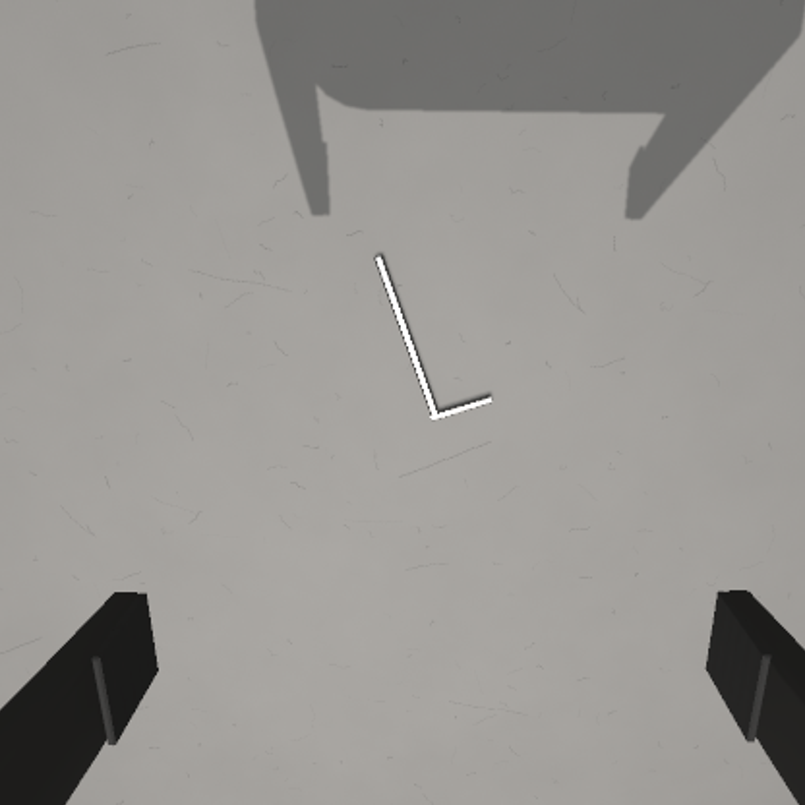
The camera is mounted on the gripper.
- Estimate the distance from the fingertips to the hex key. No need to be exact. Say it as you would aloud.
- Seventeen centimetres.
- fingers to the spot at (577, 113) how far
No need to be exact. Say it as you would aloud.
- Twenty centimetres.
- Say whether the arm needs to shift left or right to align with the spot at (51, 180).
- Left.
